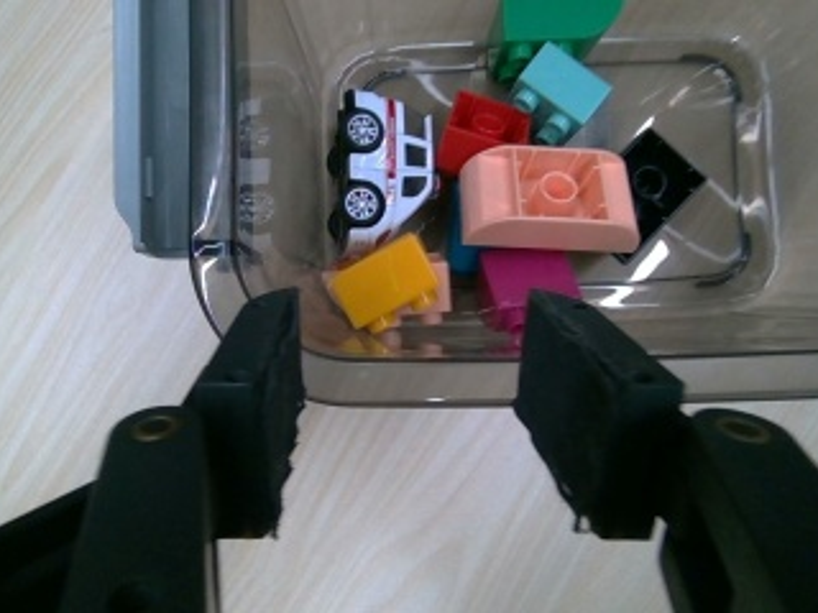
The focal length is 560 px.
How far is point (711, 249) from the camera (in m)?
0.24
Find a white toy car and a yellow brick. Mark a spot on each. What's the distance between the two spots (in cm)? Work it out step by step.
White toy car: at (379, 167), depth ≈ 20.7 cm
Yellow brick: at (382, 284), depth ≈ 20.3 cm
Offset across the image ≈ 4.4 cm
Depth offset = 20.7 - 20.3 = 0.4 cm
Distance = √(offset across the image² + depth offset²) = √(4.4² + 0.4²) = 4.4 cm
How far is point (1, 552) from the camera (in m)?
0.06
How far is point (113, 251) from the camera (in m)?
0.26
